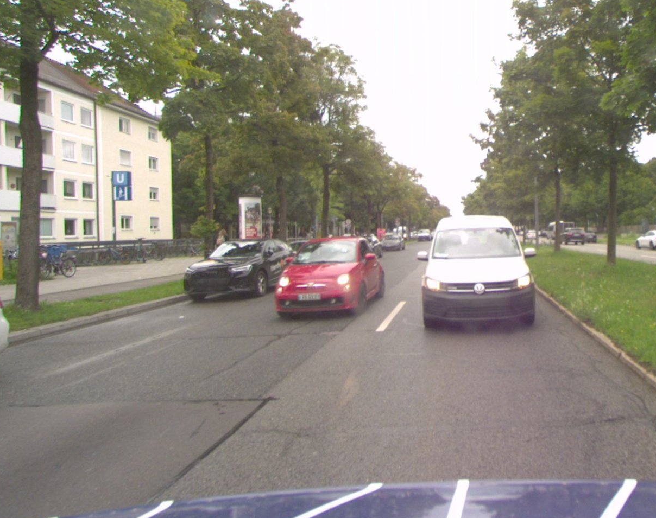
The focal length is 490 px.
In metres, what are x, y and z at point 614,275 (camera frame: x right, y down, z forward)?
(7.50, 0.50, 11.57)

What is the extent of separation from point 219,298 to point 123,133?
4081cm

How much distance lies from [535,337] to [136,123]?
50.4m

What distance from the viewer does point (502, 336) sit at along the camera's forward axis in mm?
7173

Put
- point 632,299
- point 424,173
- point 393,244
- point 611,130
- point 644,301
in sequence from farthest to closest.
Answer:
point 424,173
point 393,244
point 611,130
point 632,299
point 644,301

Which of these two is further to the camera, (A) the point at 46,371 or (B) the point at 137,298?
(B) the point at 137,298

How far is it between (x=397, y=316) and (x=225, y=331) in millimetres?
3118

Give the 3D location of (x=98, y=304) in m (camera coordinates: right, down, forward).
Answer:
(-5.24, 1.05, 14.20)

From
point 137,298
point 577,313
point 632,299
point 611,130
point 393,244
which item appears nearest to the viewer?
point 577,313

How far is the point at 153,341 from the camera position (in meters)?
9.59

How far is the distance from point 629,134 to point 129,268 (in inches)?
844

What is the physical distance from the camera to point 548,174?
65.7 feet

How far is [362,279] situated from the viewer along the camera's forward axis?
9931mm

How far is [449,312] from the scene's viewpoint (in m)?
7.02

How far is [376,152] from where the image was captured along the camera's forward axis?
30.5 meters

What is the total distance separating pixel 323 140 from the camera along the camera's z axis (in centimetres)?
2360

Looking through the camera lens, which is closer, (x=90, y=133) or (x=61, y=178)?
(x=61, y=178)

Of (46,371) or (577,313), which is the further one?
(46,371)

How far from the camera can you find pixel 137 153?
51.5 meters

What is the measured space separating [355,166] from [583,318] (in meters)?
22.9

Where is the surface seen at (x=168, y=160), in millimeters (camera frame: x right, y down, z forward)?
(-14995, -10203, 56338)

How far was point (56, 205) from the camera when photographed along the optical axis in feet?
140

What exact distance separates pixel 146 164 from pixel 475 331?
49868 mm
